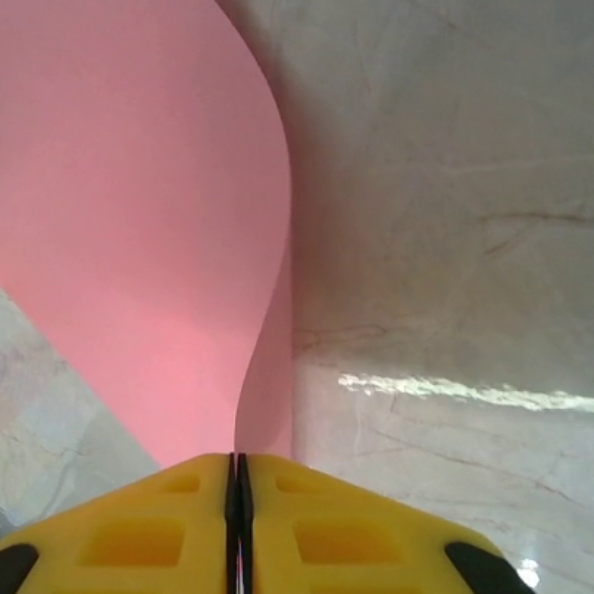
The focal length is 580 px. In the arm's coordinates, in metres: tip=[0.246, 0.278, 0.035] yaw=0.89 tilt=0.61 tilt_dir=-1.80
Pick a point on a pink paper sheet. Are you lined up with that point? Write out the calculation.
Pink paper sheet: pixel (34, 63)
Going straight down, the gripper lands at: (307, 375)
Error right in the image ≈ -0.053 m
Error up in the image ≈ 0.051 m
Image right, in the arm's axes = (cos(yaw), sin(yaw)) = (cos(0.89), sin(0.89)) = (0.629, 0.777)
Image up, in the arm's axes = (-sin(yaw), cos(yaw)) = (-0.777, 0.629)
Move = error right * image right + error up * image up = -0.053 * (0.629, 0.777) + 0.051 * (-0.777, 0.629) = (-0.073, -0.009) m
Goal = tip + move = (0.246, 0.278) + (-0.073, -0.009) = (0.173, 0.269) m
Length of the move = sqrt((-0.073)^2 + (-0.009)^2) = 0.074 m
Lined up (within 0.02 m)? 0.074 >= 0.02, so no
